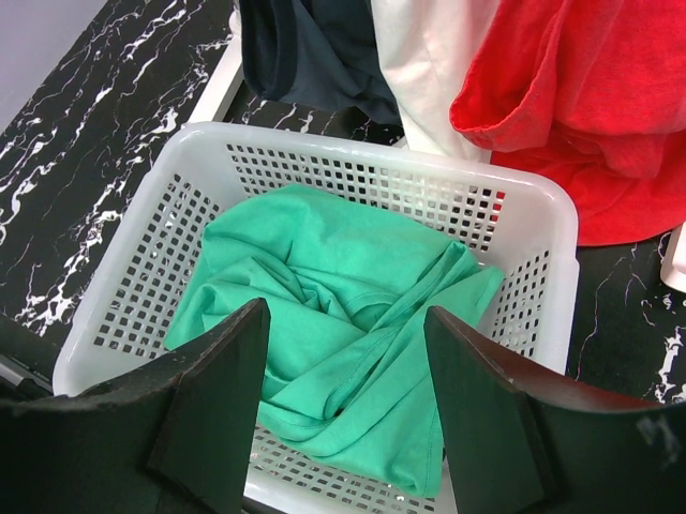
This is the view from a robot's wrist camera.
Question: Keeping the green garment seen at [348, 273] where it is, which way must the red garment seen at [575, 88] be moved to reach it, right or left?
Answer: Left

Question: From the white basket seen at [512, 216], in which camera directions and by how much does the green garment seen at [348, 273] lie? Left/right, up/down, forward/back please. In mm, please.
Answer: 131 millimeters to the left, 45 millimeters down, 3 millimeters forward

Question: Should the green garment seen at [348, 273] go down or up in the frame in order to reach the red garment seen at [575, 88]?
Answer: Up

